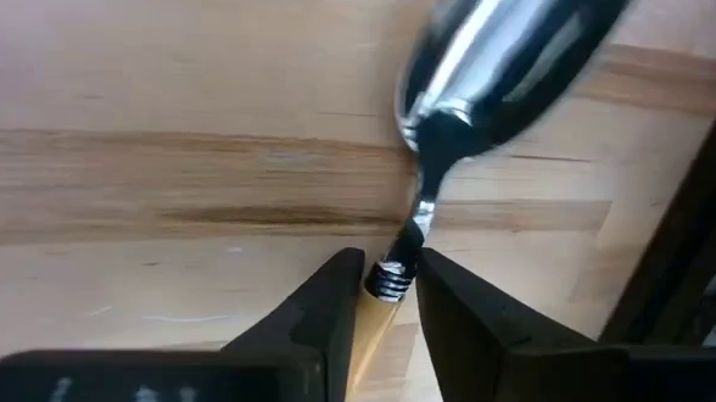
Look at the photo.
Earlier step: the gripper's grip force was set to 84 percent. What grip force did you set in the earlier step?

84 percent

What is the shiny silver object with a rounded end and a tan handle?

It is a spoon.

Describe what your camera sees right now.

Two black gripper fingers are on either side of a shiny metal spoon with a tan handle. Beneath it is a light wooden surface with darker brown streaks, and there is a dark area at the right edge.

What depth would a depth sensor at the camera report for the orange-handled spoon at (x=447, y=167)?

The camera is 8.6 centimetres from the orange-handled spoon at (x=447, y=167).

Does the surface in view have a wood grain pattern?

Yes, it does.

